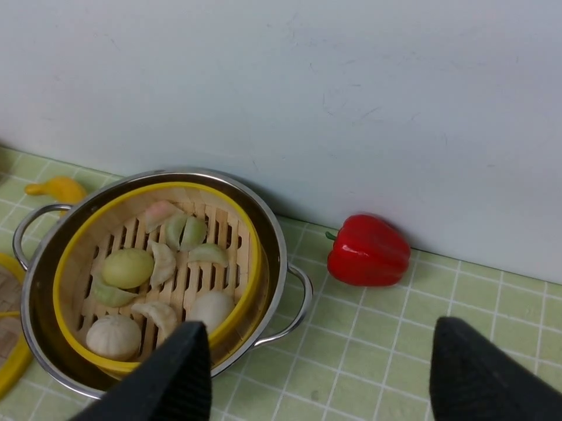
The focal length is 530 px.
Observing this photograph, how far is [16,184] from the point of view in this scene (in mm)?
759

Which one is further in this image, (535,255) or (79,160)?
(79,160)

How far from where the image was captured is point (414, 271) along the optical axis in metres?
0.619

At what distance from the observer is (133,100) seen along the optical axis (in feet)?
1.952

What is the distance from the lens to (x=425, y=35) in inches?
15.77

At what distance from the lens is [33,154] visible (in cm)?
78.9

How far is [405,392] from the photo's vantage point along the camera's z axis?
53.7 cm

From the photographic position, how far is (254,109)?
0.536m

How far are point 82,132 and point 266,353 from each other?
36.5 cm

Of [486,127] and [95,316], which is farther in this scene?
[95,316]

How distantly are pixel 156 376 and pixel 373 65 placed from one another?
1.286ft

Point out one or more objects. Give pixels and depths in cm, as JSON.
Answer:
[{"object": "pot", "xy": [277, 251], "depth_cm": 56.9}]

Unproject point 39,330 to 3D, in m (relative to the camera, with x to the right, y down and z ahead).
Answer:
(-0.241, 0.120, 0.540)

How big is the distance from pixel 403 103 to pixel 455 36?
0.080 meters

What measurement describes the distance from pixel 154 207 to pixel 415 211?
29.3cm

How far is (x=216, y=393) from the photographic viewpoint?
1.817 ft

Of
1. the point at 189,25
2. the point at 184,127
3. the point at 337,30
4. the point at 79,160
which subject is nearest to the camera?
the point at 337,30

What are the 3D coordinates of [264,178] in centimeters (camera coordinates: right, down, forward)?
(-2.0, -3.8, 62.8)
